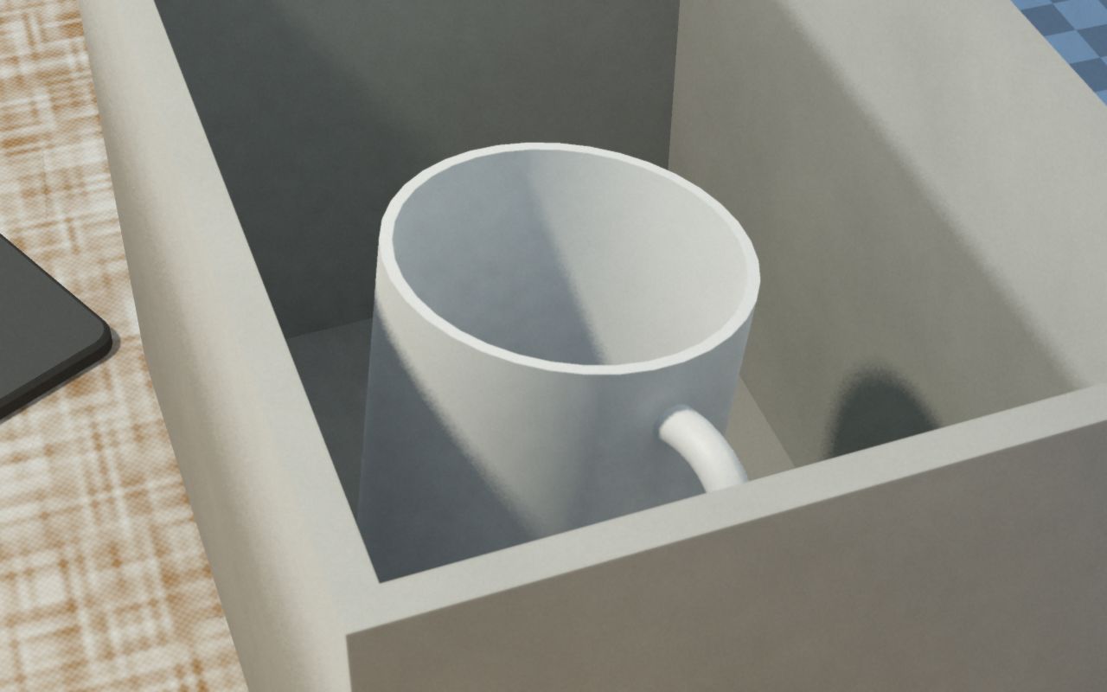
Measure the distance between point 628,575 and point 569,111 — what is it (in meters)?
0.338

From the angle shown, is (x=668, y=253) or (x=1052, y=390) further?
(x=668, y=253)

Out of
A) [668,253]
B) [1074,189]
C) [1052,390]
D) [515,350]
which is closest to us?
[1074,189]

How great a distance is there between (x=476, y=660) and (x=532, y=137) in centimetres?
34.1

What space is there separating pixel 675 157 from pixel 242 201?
0.503ft

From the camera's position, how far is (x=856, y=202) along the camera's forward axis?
55.7 cm

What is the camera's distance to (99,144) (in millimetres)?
771

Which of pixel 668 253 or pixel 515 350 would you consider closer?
pixel 668 253

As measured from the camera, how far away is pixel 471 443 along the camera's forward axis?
1.489 feet

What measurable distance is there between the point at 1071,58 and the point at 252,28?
1.759 meters

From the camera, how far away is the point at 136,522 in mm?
636

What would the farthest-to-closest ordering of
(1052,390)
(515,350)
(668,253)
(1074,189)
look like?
(515,350) > (668,253) > (1052,390) > (1074,189)

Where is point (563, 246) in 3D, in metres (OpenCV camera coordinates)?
(0.003, -0.026, 0.522)

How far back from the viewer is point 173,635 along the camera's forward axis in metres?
0.604

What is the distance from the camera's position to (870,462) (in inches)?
14.29

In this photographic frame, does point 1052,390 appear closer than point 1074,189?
No

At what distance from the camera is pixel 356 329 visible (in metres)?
0.695

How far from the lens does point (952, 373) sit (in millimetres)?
525

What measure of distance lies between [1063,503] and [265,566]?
0.575ft

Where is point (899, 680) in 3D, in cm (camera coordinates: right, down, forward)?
(7.2, 7.0, 41.1)

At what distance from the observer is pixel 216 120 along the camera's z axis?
2.025 ft

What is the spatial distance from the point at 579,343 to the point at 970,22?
0.458 feet

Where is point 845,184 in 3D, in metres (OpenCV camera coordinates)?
(0.083, -0.046, 0.561)
